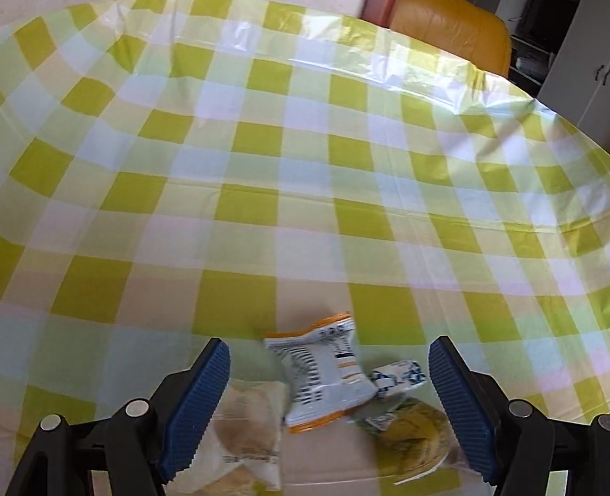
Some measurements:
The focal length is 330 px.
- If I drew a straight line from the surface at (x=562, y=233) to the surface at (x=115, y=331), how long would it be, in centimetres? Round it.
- 53 cm
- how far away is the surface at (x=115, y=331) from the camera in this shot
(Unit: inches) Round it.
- 7 in
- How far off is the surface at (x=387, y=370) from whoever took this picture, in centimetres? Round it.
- 19 cm
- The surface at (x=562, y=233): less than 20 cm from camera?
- no
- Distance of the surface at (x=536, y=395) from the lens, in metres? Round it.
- 0.21 m
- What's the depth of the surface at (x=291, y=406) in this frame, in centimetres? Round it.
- 16 cm
